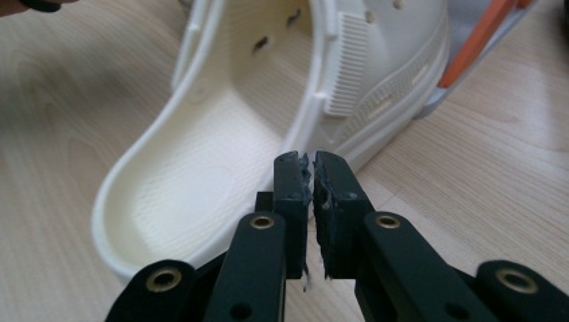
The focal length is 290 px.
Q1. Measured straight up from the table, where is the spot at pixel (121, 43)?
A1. About 0.0 cm.

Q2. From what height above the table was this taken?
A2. About 16.4 cm.

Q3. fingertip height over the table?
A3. About 6.4 cm.

